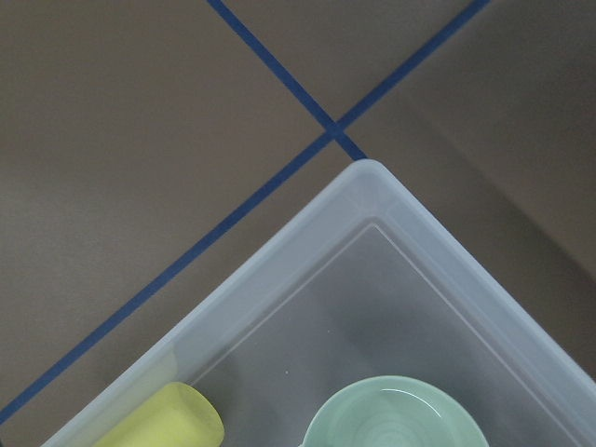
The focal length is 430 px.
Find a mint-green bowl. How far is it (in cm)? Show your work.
Location: (386, 410)
Edges: (318, 411), (467, 411)
Span in pixels = 467 − 318 = 149 px
Actual span ≈ 10.4 cm
Depth = focal length × actual span / span in pixels = 430 × 10.4 / 149 = 30.0 cm
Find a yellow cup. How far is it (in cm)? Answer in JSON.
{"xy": [177, 418], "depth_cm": 28.7}
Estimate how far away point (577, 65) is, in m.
0.33
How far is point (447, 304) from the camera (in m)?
0.32
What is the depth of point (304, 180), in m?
0.36
